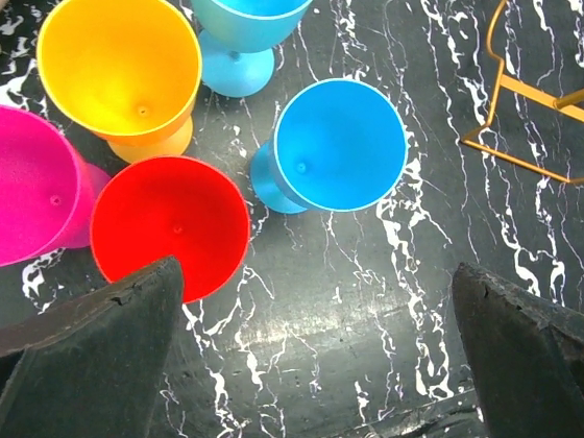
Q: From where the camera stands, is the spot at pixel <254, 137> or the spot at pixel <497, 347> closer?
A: spot at pixel <497, 347>
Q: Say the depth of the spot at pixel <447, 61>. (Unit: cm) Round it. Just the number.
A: 47
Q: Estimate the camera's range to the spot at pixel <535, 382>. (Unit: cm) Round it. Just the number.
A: 9
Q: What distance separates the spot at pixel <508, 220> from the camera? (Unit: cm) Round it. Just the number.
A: 48
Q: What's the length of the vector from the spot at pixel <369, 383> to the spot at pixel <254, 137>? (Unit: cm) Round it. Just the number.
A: 26
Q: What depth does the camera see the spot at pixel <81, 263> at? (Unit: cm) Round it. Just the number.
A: 40
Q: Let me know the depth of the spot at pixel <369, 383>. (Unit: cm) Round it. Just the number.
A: 44
